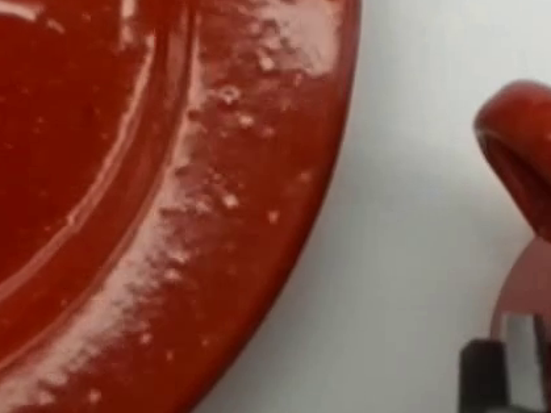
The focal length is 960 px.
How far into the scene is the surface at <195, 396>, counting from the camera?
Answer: 20.4 cm
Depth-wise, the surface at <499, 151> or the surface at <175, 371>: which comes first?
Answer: The surface at <499, 151>
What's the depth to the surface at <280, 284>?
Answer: 20.5 cm
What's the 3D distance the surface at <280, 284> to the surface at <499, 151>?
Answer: 5.6 cm
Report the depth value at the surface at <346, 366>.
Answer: 22.3 cm
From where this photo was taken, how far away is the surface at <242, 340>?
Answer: 20.4 cm
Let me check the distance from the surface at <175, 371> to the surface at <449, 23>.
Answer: 10.1 cm
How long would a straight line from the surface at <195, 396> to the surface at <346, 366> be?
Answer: 3.8 cm
